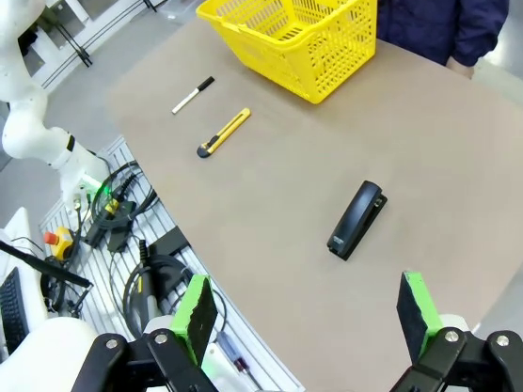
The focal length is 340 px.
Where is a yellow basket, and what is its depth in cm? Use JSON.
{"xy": [321, 49], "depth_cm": 56.1}
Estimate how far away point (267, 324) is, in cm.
47.9
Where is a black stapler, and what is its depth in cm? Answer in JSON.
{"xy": [369, 201], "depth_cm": 48.2}
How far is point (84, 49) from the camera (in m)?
3.675
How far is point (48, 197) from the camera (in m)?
2.382
